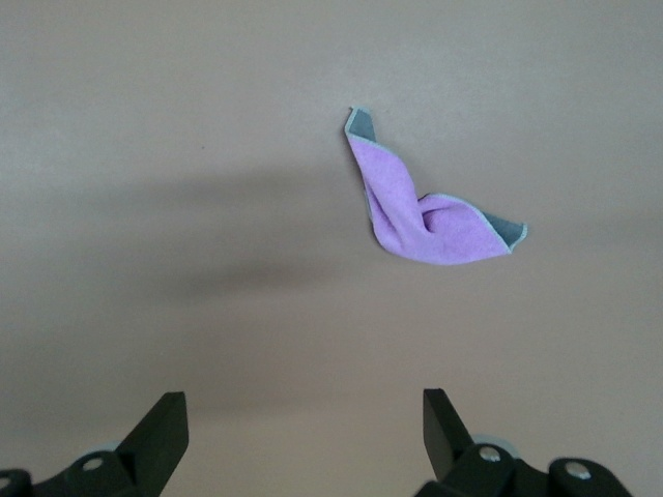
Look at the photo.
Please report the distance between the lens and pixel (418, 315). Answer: Roughly 49.2cm.
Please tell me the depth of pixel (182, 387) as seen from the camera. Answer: Roughly 51.1cm.
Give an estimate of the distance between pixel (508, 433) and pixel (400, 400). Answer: Roughly 15.8cm.
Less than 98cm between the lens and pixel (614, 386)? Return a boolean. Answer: True
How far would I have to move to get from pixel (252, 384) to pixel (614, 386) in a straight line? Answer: Roughly 47.3cm.
